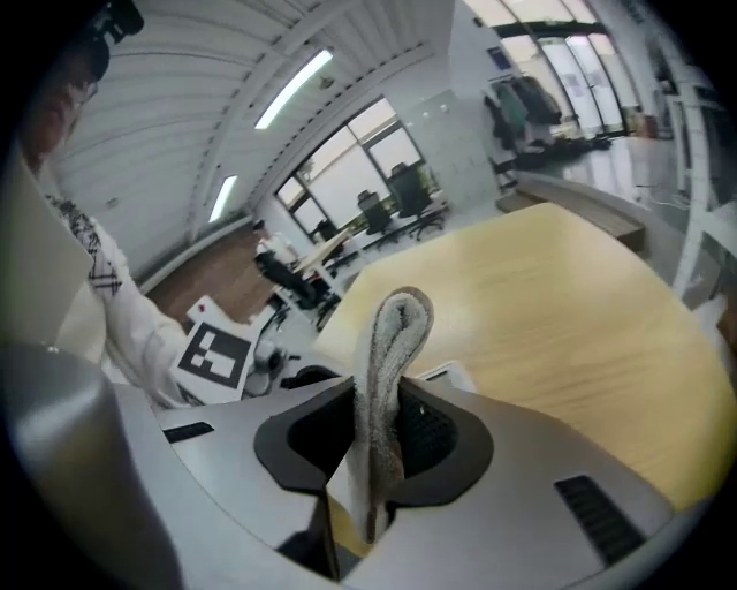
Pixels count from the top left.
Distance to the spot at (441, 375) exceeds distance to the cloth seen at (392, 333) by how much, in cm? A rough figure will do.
About 6 centimetres further away.
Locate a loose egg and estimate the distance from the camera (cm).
I don't see any loose egg in this image.
